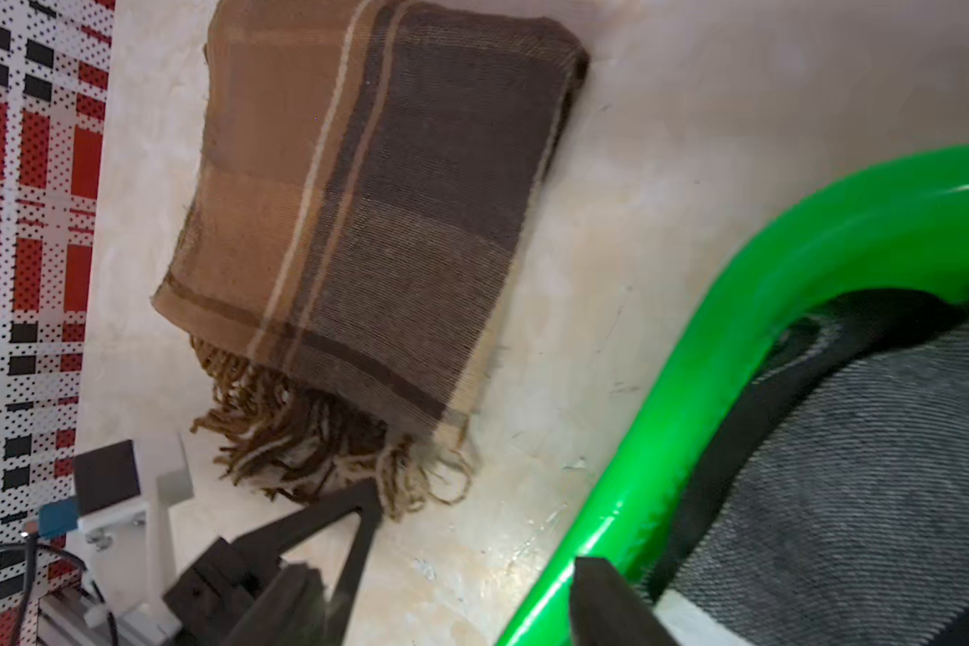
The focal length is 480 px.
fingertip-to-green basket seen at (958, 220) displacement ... right by 13.4 cm, up by 5.7 cm, forward by 6.1 cm
